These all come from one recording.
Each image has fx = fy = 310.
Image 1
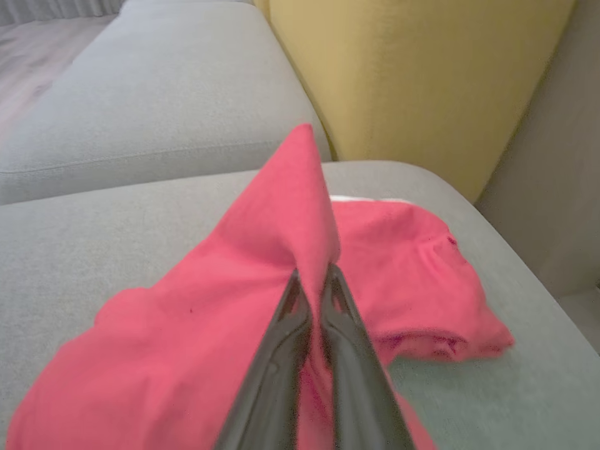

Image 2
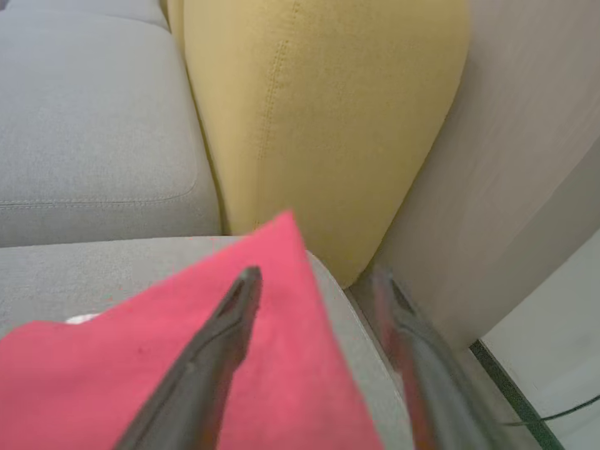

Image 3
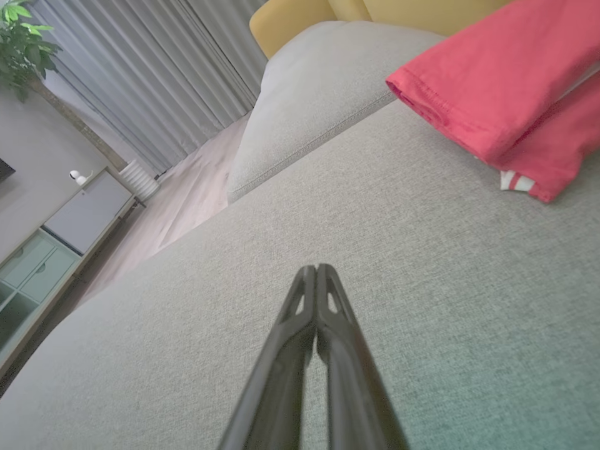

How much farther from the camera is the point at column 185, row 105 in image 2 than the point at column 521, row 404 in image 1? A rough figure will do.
51 centimetres

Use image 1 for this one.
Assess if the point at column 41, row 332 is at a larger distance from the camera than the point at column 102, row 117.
no

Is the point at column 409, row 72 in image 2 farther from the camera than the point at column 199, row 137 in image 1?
no

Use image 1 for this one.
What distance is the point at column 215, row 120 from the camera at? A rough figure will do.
52 centimetres

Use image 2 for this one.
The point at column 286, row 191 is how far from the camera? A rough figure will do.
45 centimetres

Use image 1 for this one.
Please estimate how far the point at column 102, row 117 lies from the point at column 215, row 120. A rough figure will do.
18 centimetres

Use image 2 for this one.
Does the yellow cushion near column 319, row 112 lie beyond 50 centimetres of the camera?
no

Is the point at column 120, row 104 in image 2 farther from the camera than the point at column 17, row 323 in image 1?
yes

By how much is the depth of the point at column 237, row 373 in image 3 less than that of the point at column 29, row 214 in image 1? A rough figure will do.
13 centimetres

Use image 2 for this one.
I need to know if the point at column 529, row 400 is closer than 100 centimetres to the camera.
yes

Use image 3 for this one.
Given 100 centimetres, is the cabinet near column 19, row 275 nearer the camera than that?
no

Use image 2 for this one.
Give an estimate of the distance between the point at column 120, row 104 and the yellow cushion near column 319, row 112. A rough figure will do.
43 centimetres

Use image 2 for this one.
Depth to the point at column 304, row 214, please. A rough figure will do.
49 centimetres

